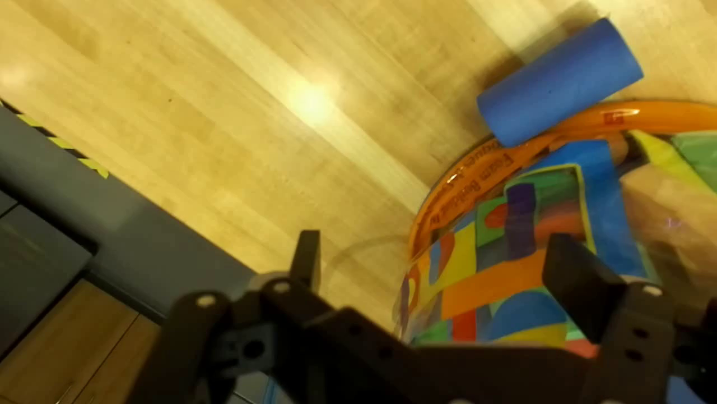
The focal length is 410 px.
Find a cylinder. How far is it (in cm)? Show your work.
Pixel: (560, 83)
Opposite edges: (540, 56), (574, 114)
Size in pixels = sqrt((574 - 540)**2 + (114 - 56)**2) = 67 px
Actual size ~ 3.5 cm
Distance = focal length * actual size / size in pixels = 410 * 3.5 / 67 = 21.4 cm
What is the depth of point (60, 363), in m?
1.933
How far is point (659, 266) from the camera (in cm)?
16.3
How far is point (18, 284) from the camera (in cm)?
182.3
